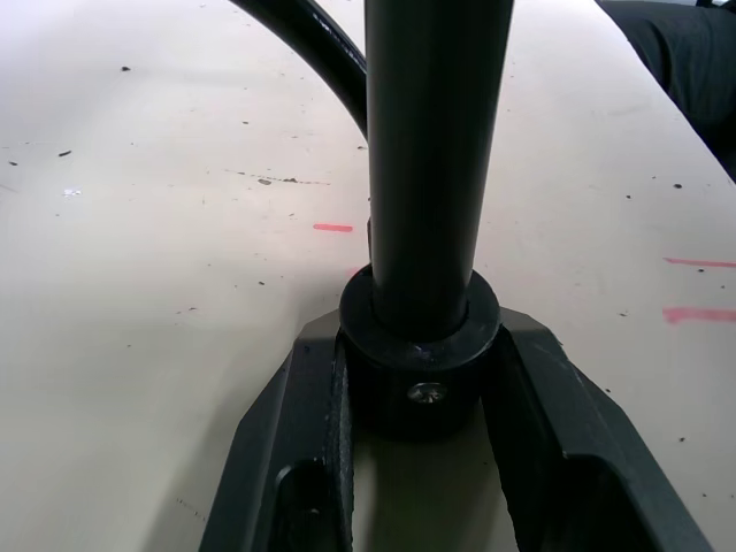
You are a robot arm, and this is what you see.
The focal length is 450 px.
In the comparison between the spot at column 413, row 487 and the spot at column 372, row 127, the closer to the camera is the spot at column 372, row 127.
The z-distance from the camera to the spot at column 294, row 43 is 0.073 metres.
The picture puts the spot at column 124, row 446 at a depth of 0.086 metres.
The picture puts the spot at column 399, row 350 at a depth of 0.073 metres.
